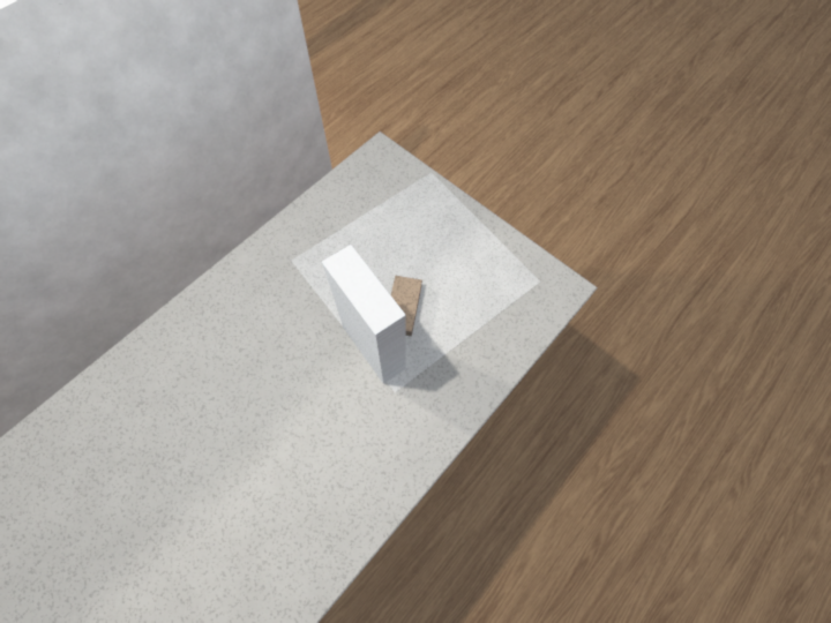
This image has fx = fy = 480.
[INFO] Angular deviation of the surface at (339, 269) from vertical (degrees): 90 degrees
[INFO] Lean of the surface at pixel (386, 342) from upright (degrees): 0 degrees
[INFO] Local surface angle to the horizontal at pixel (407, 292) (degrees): 0 degrees
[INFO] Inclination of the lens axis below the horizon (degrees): 66 degrees
